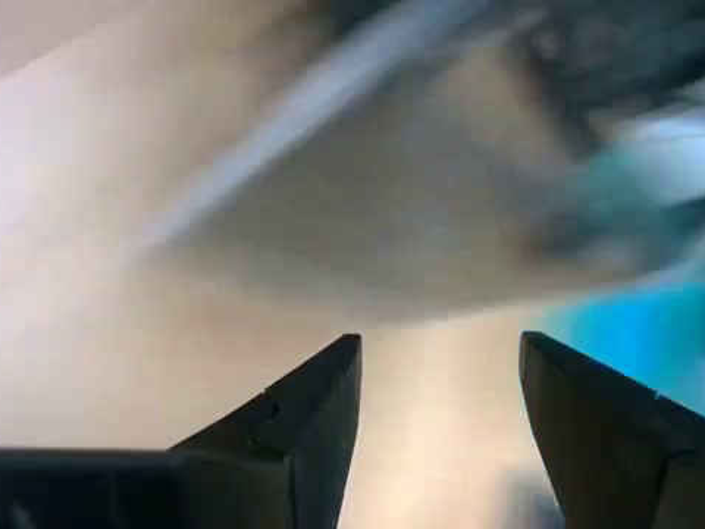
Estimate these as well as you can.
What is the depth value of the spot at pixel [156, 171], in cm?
18.1 centimetres
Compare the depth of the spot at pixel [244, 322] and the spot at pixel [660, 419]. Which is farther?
The spot at pixel [244, 322]
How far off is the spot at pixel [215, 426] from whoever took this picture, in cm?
6.5 centimetres
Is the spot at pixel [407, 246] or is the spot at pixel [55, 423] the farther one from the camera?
The spot at pixel [407, 246]
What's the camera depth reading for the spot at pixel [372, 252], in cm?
23.7 centimetres
